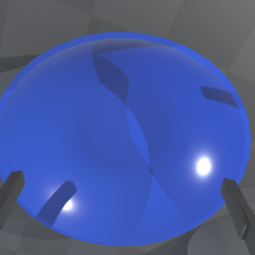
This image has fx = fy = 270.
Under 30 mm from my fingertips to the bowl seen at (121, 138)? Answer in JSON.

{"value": false}

